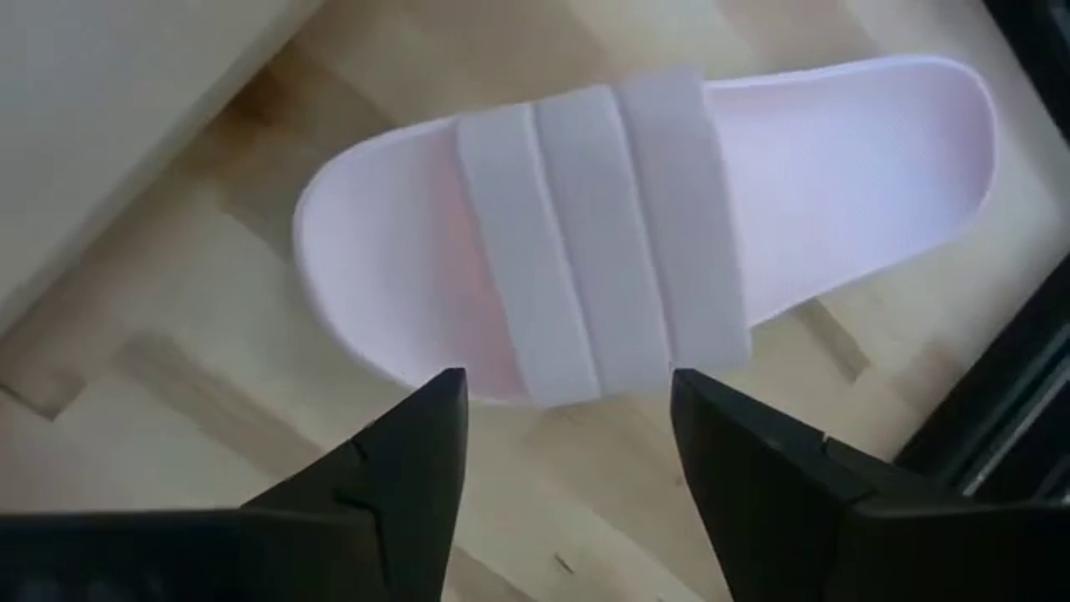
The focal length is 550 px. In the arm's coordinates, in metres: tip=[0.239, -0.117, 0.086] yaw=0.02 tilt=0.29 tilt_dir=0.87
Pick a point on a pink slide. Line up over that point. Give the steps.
Pink slide: pixel (555, 243)
Going straight down, the gripper lands at: (526, 327)
Offset right in the image ≈ 0.008 m
Offset up in the image ≈ 0.027 m
Image right, in the arm's axes = (cos(yaw), sin(yaw)) = (cos(0.02), sin(0.02)) = (1.000, 0.020)
Image up, in the arm's axes = (-sin(yaw), cos(yaw)) = (-0.020, 1.000)
Move = offset right × image right + offset up × image up = 0.008 × (1.000, 0.020) + 0.027 × (-0.020, 1.000) = (0.007, 0.027) m
Target = tip + move = (0.239, -0.117) + (0.007, 0.027) = (0.246, -0.090) m
Distance to move = √(0.007² + 0.027²) = 0.028 m
Lined up already (within 0.02 m)? 0.028 ≥ 0.02, so no
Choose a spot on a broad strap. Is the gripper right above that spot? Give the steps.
Broad strap: pixel (592, 161)
Going straight down, the gripper lands at: (526, 327)
Offset right in the image ≈ 0.018 m
Offset up in the image ≈ 0.051 m
Image right, in the arm's axes = (cos(yaw), sin(yaw)) = (cos(0.02), sin(0.02)) = (1.000, 0.020)
Image up, in the arm's axes = (-sin(yaw), cos(yaw)) = (-0.020, 1.000)
Move = offset right × image right + offset up × image up = 0.018 × (1.000, 0.020) + 0.051 × (-0.020, 1.000) = (0.017, 0.051) m
Target = tip + move = (0.239, -0.117) + (0.017, 0.051) = (0.256, -0.066) m
Distance to move = √(0.017² + 0.051²) = 0.054 m
Lined up (within 0.02 m)? 0.054 ≥ 0.02, so no
